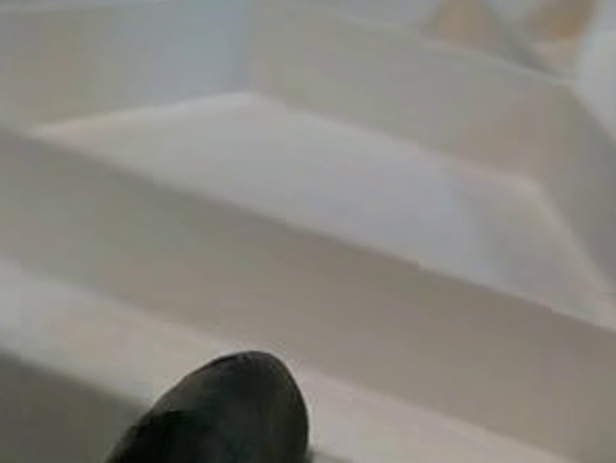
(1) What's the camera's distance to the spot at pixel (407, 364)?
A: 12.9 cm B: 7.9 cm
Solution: A: 12.9 cm
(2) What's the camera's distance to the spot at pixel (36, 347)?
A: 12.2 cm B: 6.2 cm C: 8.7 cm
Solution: A: 12.2 cm
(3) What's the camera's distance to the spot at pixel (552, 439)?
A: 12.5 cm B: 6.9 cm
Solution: A: 12.5 cm
